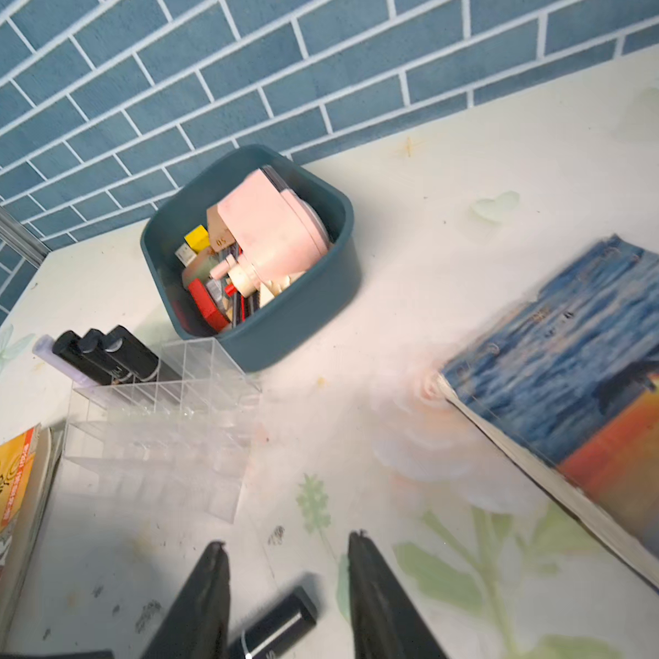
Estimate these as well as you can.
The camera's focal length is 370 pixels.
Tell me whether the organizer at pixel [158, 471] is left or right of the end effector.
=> Left, judging by the image.
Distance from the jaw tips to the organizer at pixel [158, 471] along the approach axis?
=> 0.170 meters along the approach axis.
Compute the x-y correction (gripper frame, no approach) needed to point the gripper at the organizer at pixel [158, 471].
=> It's 0.103 meters to the left and 0.141 meters down in the gripper's frame.
